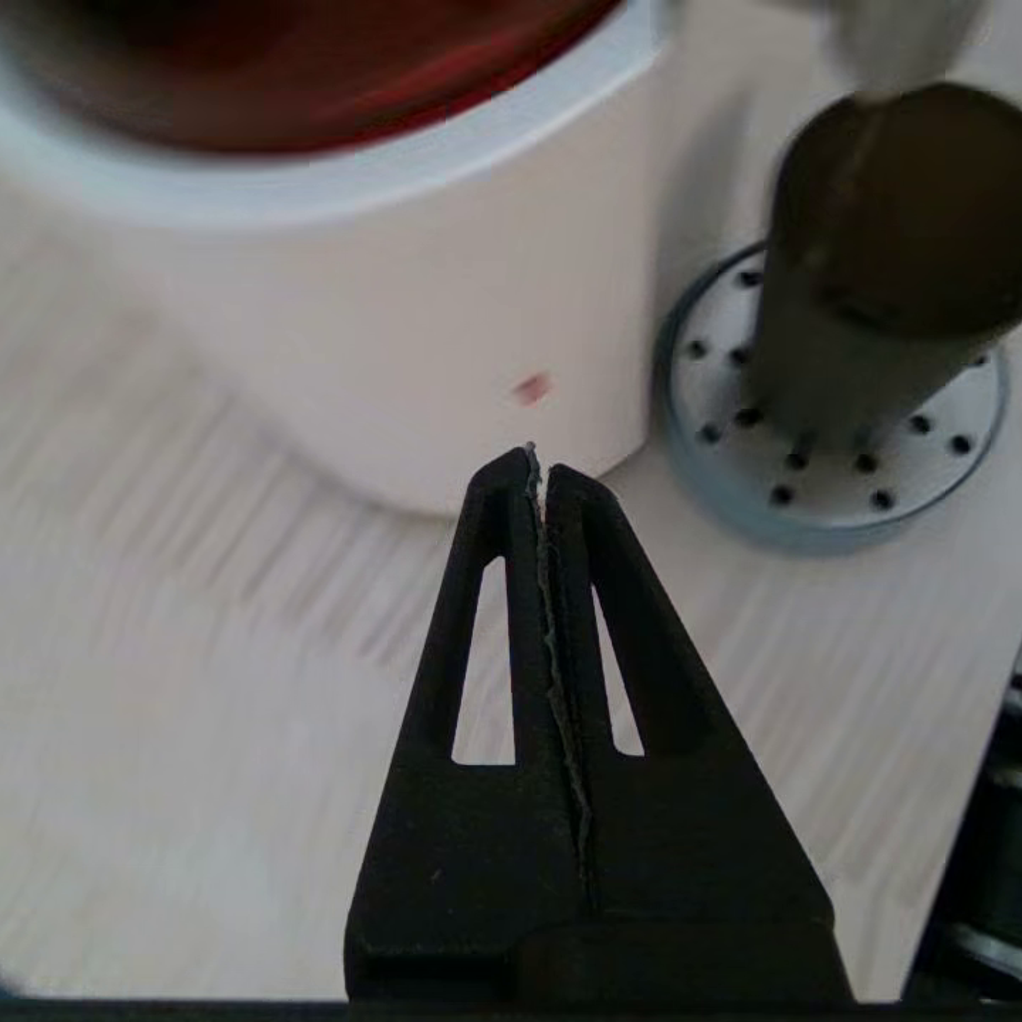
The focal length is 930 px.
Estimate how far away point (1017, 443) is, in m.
0.37
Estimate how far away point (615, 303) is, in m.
0.26
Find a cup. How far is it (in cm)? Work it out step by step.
Pixel: (900, 270)
Edges: (889, 424), (951, 83)
Apparent size = sqrt((951 - 889)^2 + (424 - 83)^2) = 347 px
Real size: about 10.0 cm
Distance = focal length * real size / apparent size = 930 * 10.0 / 347 = 26.8 cm
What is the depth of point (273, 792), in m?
0.39
